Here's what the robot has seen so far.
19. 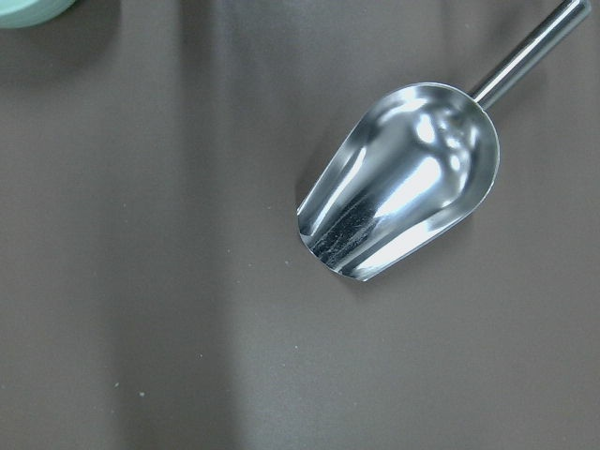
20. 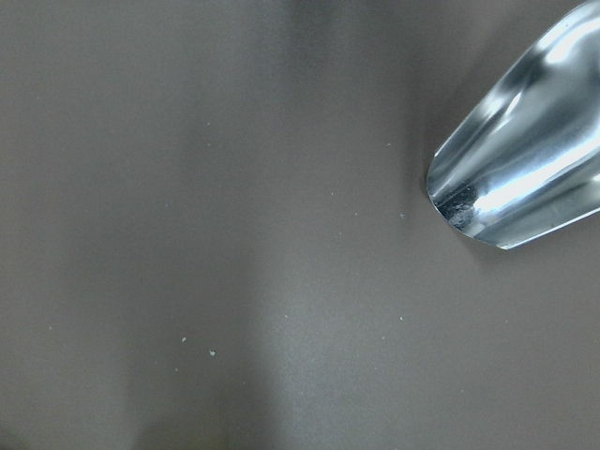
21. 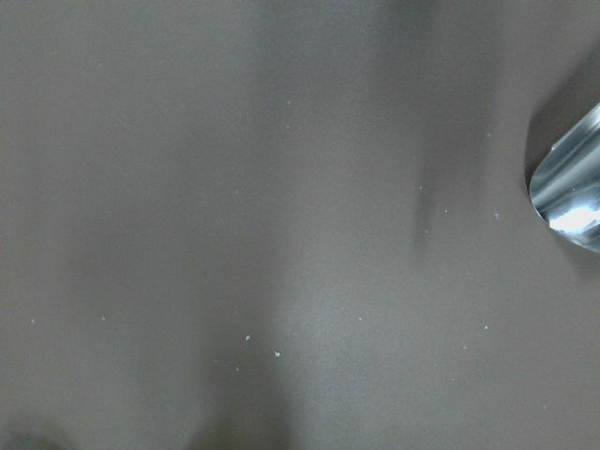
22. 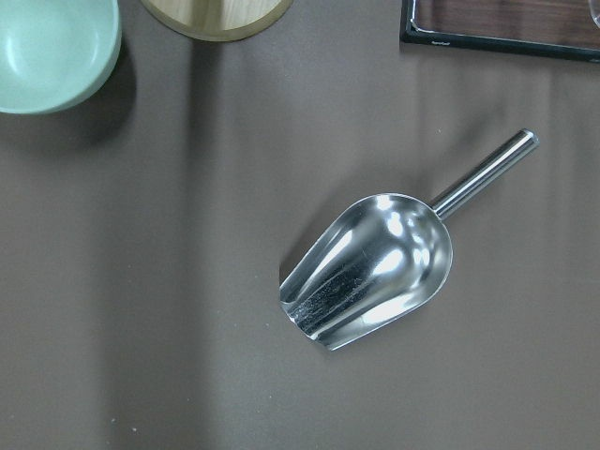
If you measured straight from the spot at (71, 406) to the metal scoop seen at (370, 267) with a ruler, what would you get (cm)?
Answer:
27.6 centimeters
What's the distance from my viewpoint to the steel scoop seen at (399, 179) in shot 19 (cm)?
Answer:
30.4 centimeters
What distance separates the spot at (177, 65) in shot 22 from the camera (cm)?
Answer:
35.3 centimeters
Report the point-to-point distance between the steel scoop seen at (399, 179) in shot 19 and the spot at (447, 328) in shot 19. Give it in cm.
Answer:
11.8 centimeters
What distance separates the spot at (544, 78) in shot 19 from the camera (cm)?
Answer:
32.2 centimeters
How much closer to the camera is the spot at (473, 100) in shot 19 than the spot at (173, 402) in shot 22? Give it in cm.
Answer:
9.4 centimeters
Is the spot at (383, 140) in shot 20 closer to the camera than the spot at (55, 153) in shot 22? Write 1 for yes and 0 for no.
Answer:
1
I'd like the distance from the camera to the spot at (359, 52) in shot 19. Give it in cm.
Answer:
31.8 centimeters
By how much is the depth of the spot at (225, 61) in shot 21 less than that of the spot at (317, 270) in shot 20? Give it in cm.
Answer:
3.5 centimeters
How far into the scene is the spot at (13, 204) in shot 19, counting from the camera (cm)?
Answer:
31.1 centimeters
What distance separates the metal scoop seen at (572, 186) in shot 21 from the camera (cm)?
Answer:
22.2 centimeters
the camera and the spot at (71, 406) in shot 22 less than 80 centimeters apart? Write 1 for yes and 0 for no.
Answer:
1
